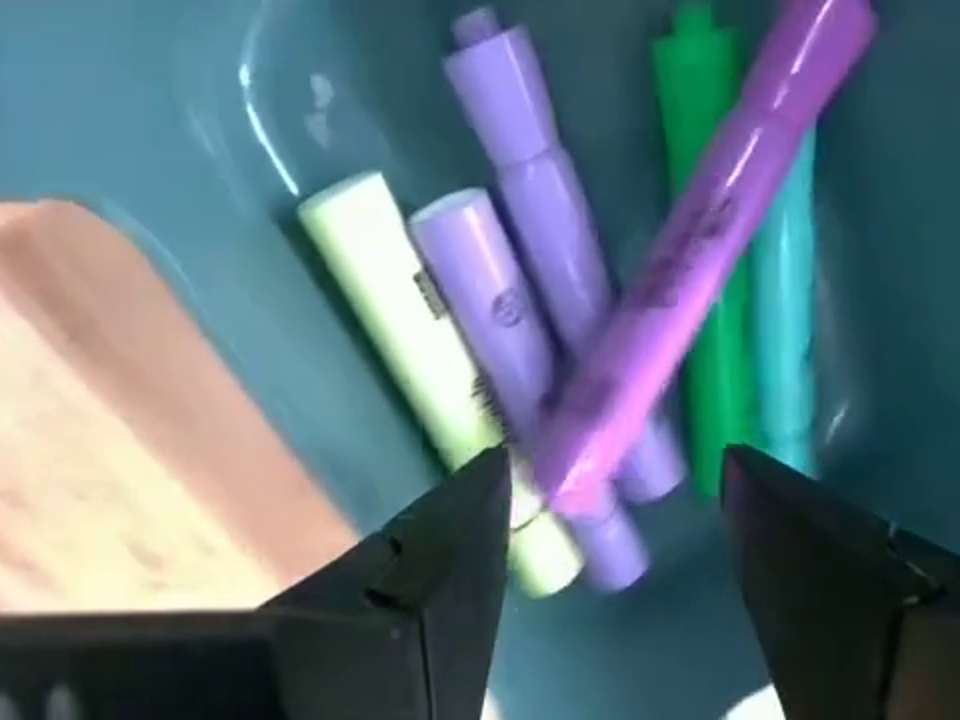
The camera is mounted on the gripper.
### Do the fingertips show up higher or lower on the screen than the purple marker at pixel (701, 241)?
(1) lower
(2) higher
1

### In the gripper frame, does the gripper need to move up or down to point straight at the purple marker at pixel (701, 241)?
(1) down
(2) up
2

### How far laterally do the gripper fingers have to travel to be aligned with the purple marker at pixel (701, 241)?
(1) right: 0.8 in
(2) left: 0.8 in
1

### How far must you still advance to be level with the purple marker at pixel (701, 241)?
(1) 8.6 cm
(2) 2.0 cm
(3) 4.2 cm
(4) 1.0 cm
3

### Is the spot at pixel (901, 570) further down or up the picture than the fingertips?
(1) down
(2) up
1

